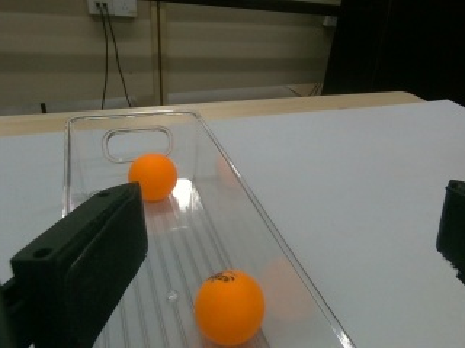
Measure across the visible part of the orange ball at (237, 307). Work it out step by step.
Actual size ≈ 3.7 cm
Edge pixels: (195, 307), (263, 307)
Apparent size = 263 - 195 = 68 px
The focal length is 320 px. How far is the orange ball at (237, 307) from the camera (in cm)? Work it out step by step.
Distance from the camera = focal length × actual size / apparent size = 320 × 3.7 / 68 = 17.4 cm
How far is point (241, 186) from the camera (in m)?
0.196
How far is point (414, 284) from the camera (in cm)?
24.2
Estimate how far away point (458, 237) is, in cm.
7.8
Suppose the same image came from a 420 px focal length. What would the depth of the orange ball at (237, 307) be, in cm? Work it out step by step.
Distance from the camera = focal length × actual size / apparent size = 420 × 3.7 / 68 = 22.9 cm
